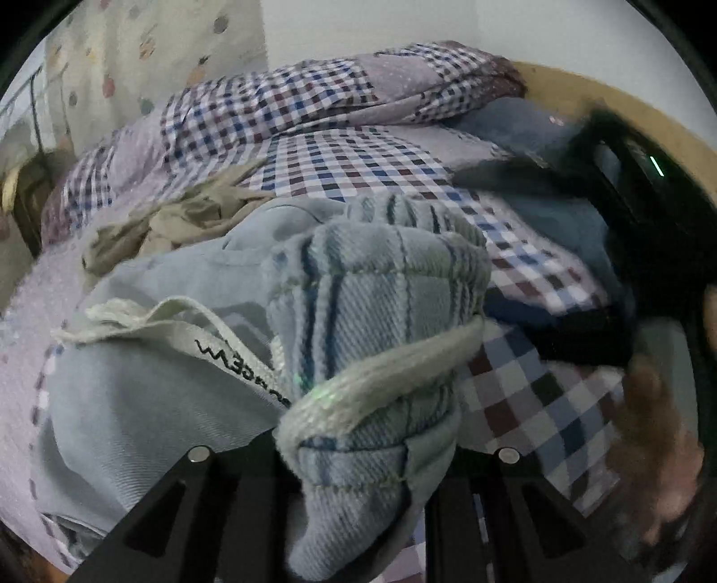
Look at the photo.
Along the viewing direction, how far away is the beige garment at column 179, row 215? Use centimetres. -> 30.5 cm.
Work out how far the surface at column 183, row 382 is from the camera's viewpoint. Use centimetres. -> 12.9 cm.
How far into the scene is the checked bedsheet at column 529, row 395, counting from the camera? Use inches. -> 6.9 in.
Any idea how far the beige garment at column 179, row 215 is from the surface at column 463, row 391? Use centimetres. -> 38.7 cm.
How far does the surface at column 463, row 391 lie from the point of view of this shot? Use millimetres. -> 184 mm.
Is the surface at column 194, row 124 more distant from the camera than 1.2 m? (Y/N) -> N.
